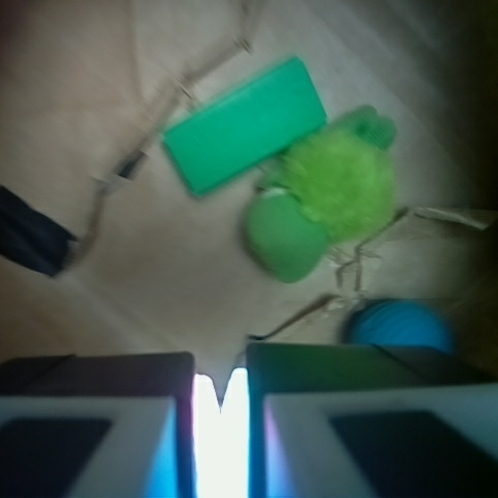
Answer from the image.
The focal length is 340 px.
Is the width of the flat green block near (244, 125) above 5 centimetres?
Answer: Nope.
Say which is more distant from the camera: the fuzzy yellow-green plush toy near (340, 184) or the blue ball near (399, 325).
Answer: The blue ball.
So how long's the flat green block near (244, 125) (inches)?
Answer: 2.4 inches.
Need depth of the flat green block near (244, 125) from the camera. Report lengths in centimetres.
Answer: 13.2 centimetres.
